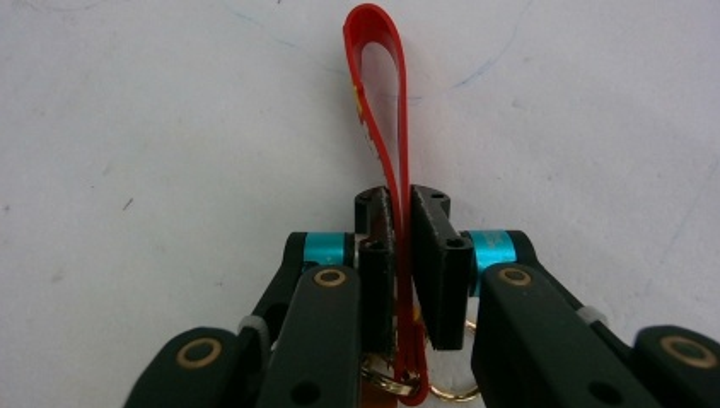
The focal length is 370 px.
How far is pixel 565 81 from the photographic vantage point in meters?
0.118

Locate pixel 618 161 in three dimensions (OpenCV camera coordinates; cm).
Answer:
(7.9, -1.3, 11.3)

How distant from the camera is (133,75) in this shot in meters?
0.131

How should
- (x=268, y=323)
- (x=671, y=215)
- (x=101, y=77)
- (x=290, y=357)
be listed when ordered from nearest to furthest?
1. (x=290, y=357)
2. (x=268, y=323)
3. (x=671, y=215)
4. (x=101, y=77)

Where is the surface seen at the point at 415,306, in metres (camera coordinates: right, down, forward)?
(0.013, 0.024, 0.088)

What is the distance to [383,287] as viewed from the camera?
76 mm

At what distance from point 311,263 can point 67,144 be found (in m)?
0.108

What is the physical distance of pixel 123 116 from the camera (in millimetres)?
129

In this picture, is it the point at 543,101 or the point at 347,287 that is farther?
the point at 543,101

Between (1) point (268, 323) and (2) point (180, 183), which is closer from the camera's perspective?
(1) point (268, 323)

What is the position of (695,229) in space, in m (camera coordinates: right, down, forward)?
(0.098, 0.008, 0.108)

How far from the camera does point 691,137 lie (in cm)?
11.2

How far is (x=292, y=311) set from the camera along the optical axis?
0.061 m

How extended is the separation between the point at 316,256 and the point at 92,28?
0.422 feet

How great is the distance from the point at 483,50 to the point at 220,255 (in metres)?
0.109

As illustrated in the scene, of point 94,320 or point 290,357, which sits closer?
point 290,357

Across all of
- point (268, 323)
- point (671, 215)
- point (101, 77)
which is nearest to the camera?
point (268, 323)

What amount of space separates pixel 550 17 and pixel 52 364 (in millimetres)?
196

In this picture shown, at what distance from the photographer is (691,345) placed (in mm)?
55

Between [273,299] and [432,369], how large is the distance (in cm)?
5.7

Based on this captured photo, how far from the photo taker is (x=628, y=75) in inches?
4.59

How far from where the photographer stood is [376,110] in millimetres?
122

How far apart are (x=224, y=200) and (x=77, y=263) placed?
0.053 meters
